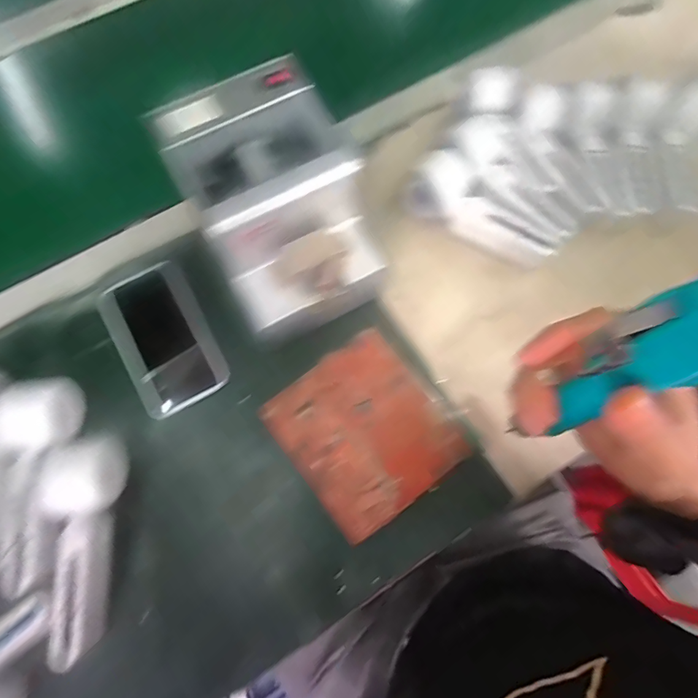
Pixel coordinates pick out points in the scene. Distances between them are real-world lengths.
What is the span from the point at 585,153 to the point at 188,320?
445mm

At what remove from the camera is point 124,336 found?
0.422m

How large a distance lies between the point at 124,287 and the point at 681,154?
1.940 feet

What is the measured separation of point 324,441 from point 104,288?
0.891ft

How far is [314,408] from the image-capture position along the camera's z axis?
1.259 feet

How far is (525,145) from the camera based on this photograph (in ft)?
1.515

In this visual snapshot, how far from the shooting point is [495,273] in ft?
1.538

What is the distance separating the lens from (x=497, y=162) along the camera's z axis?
1.494ft

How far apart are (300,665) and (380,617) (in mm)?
106

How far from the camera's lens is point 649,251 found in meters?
0.471

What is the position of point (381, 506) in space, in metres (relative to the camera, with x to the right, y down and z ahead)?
(0.027, 0.134, 0.363)

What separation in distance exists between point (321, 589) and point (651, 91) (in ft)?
1.999

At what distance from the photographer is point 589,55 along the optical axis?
57.3cm

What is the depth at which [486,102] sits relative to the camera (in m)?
0.475

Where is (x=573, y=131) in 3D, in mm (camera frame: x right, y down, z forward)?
(233, -226, 460)

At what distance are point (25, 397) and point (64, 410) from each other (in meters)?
0.031

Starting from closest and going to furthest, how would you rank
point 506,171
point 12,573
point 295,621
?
point 12,573 → point 295,621 → point 506,171

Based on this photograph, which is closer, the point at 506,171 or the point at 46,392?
the point at 46,392

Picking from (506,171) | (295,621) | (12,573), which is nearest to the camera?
(12,573)

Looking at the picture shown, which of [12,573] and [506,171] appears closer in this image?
[12,573]

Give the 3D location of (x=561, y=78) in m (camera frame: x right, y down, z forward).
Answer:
(0.281, -0.358, 0.588)

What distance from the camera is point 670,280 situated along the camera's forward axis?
1.600ft

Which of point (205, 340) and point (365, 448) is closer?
point (365, 448)
